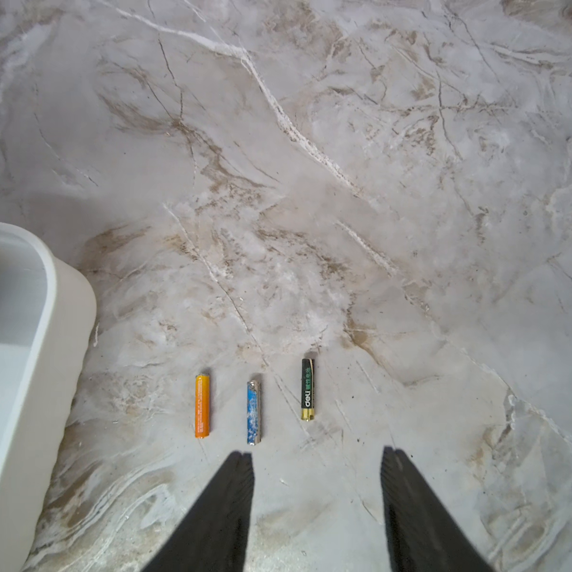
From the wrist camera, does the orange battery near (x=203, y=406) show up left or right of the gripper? left
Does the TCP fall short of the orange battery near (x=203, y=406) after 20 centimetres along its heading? nope
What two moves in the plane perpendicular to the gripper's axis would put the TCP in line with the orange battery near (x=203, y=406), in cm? left 9.0 centimetres, down 9.9 centimetres
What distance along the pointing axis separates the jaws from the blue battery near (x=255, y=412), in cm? 11.5 centimetres
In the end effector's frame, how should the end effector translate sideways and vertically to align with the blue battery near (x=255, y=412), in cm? left 5.0 centimetres, down 10.3 centimetres
